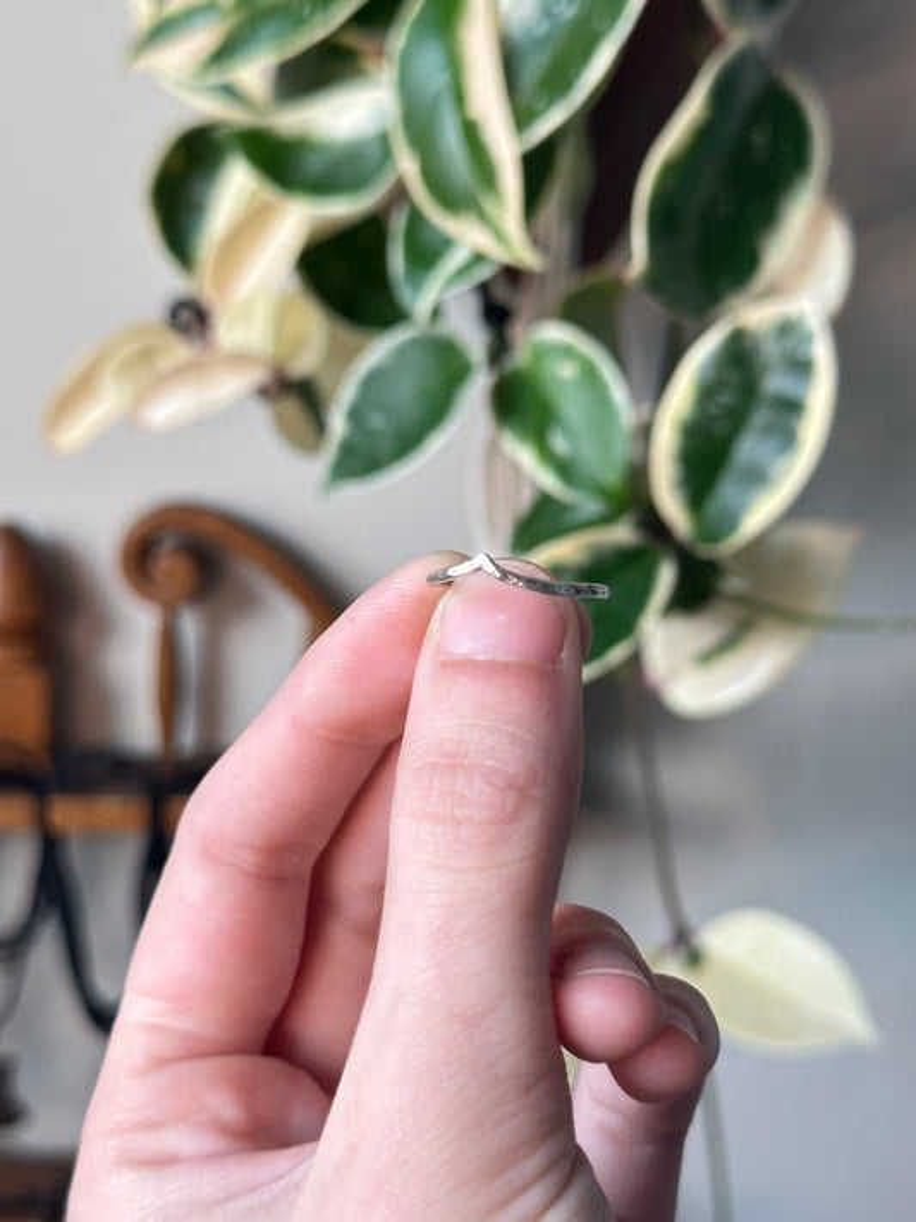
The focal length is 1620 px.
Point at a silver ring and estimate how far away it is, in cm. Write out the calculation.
Location: (518, 580)
Endpoints: (430, 573), (609, 593)
Size in the image = sqrt((609 - 430)^2 + (593 - 573)^2) = 180 px
True size ≈ 1.8 cm
Depth = focal length * true size / size in the image = 1620 * 1.8 / 180 = 16.2 cm
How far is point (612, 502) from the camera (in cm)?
23.9
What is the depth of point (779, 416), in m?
0.227
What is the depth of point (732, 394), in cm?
23.0
